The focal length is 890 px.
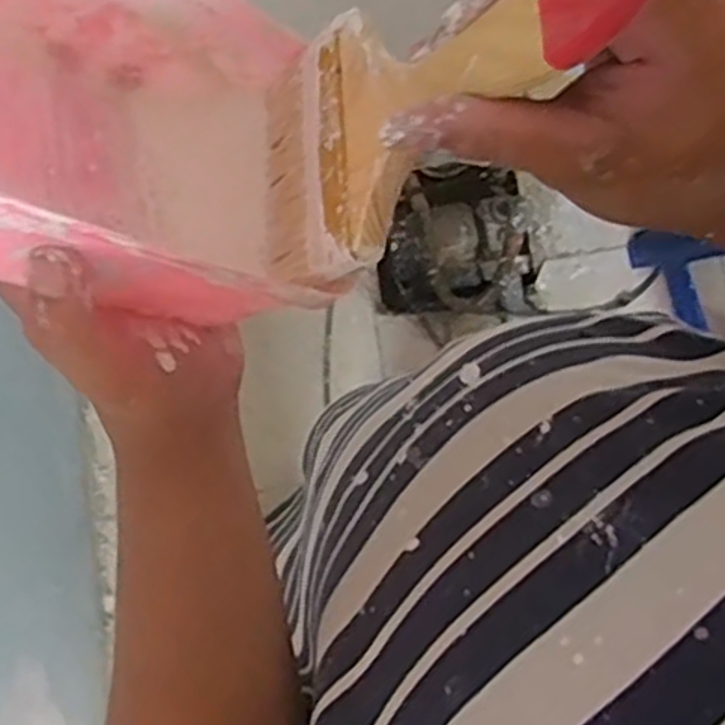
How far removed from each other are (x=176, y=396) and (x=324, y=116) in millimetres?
115

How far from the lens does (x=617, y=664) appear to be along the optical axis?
0.257 meters

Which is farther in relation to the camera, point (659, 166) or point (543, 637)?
point (543, 637)

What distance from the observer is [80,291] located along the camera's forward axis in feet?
0.895

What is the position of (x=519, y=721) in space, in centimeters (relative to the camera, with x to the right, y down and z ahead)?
(4.2, 9.3, 26.0)

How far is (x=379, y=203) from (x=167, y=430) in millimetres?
119

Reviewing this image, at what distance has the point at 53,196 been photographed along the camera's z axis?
32.2 cm

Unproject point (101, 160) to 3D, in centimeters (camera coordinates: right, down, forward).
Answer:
(-10.4, -8.1, 34.1)

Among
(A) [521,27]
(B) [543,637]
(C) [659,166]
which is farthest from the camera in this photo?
(B) [543,637]

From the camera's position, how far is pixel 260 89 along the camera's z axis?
0.351 meters

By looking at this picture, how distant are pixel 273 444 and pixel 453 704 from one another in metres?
1.203

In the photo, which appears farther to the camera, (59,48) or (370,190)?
(59,48)

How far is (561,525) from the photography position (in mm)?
309

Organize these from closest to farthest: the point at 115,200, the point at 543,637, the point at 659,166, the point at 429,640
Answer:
1. the point at 659,166
2. the point at 543,637
3. the point at 429,640
4. the point at 115,200

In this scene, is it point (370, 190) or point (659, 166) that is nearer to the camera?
point (659, 166)

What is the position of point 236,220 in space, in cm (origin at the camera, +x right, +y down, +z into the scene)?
(-5.2, -6.0, 36.2)

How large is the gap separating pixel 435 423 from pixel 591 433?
87mm

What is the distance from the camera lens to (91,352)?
0.290 metres

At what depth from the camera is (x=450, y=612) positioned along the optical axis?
0.313 metres

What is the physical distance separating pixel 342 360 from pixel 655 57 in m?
1.244

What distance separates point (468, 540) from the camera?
13.22 inches

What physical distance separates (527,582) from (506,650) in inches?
0.96

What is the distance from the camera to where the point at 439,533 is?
1.152 ft
